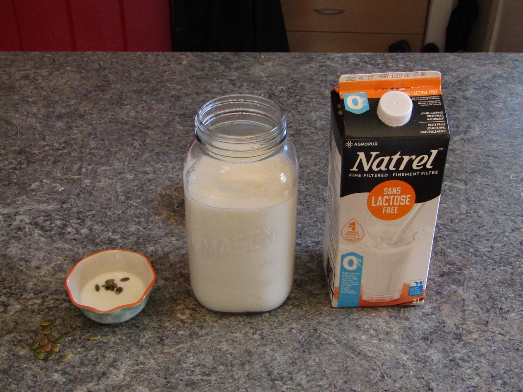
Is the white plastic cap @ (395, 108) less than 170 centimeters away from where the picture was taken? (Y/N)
Y
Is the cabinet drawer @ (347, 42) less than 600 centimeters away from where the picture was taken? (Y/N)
Y
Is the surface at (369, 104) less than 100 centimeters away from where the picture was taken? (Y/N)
Y
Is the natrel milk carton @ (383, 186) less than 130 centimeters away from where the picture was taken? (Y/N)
Y
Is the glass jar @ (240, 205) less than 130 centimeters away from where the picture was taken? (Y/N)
Y
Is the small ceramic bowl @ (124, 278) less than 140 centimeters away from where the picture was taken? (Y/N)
Y
